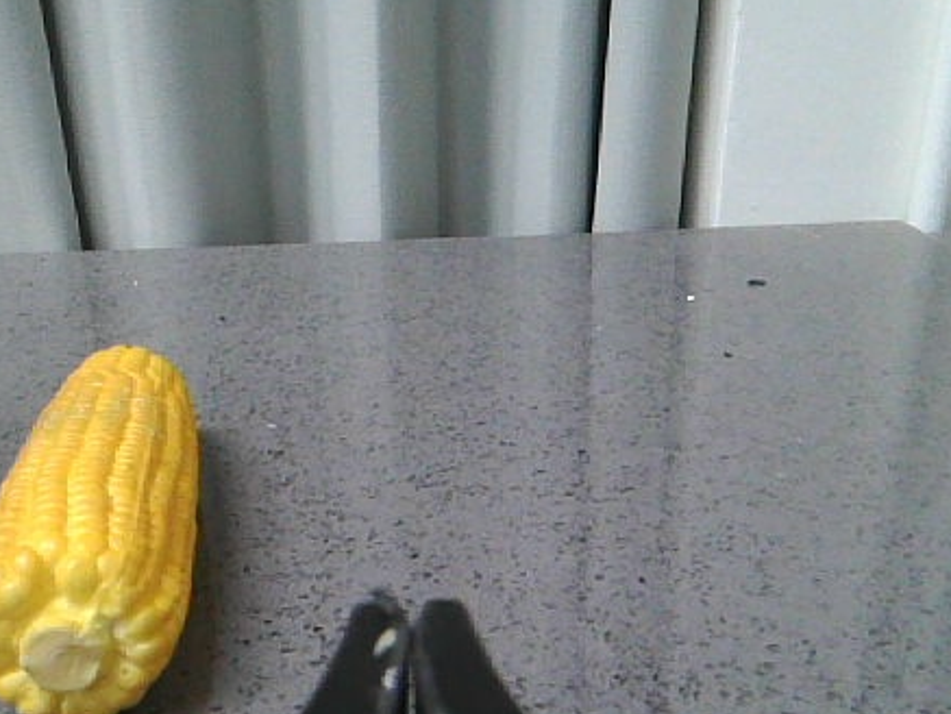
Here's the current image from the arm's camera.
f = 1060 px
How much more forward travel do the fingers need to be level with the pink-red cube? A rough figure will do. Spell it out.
Pink-red cube not visible
